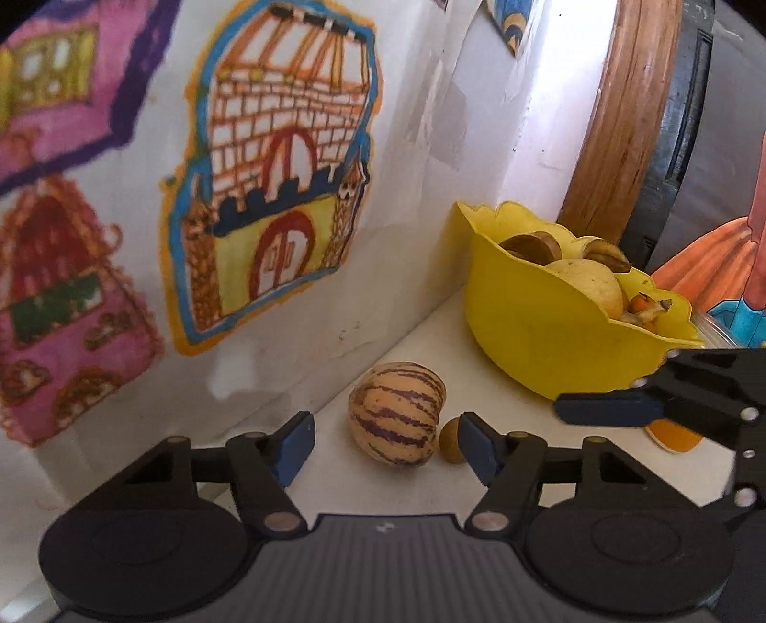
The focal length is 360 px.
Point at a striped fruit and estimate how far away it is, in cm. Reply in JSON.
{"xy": [397, 411], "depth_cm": 15.1}
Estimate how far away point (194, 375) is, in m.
0.091
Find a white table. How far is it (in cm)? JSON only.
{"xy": [503, 383], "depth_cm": 24.9}
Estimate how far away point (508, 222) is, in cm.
30.4
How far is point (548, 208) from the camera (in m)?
0.335
